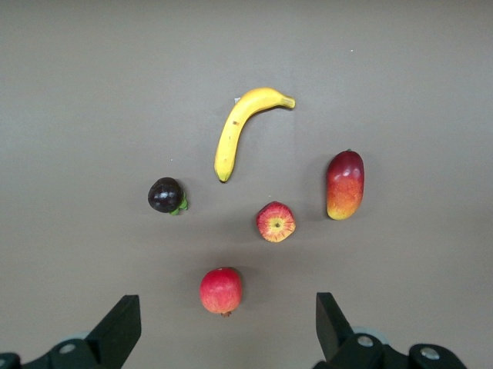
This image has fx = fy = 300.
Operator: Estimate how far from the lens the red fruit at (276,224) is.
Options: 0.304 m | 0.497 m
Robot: 0.497 m
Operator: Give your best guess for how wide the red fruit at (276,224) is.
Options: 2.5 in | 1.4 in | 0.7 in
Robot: 2.5 in
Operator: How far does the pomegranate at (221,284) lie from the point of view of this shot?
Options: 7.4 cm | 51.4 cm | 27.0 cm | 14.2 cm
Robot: 51.4 cm
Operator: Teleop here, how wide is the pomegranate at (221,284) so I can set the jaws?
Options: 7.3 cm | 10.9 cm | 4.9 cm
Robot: 7.3 cm
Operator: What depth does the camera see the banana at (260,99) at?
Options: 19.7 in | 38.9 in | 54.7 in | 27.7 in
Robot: 19.7 in
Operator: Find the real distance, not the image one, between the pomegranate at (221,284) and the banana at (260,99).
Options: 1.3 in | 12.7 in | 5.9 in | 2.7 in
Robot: 12.7 in
